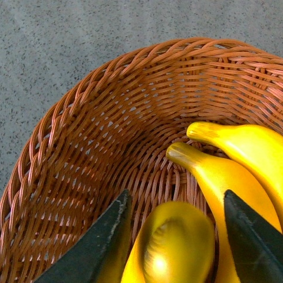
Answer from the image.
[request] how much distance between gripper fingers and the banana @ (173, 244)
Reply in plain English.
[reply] The separation between the fingertips and the banana @ (173, 244) measures 1.9 cm.
